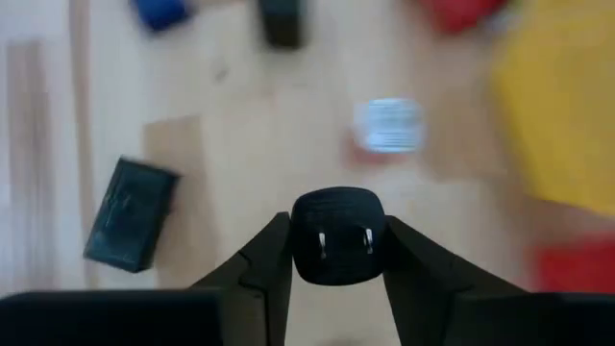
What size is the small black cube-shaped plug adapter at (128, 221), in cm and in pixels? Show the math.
Physical size ≈ 6.2 cm
Edge pixels: (114, 267), (147, 165)
Size in the image = sqrt((147 - 114)^2 + (267 - 165)^2) = 107 px
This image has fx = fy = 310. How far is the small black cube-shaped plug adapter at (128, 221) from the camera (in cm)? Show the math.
Distance = focal length * physical size / size in the image = 310 * 6.2 / 107 = 18.0 cm
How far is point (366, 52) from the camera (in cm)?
21.7
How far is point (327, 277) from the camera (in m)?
0.090
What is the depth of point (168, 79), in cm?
21.3
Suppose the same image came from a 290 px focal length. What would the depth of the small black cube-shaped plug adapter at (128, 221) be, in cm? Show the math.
Distance = focal length * physical size / size in the image = 290 * 6.2 / 107 = 16.8 cm
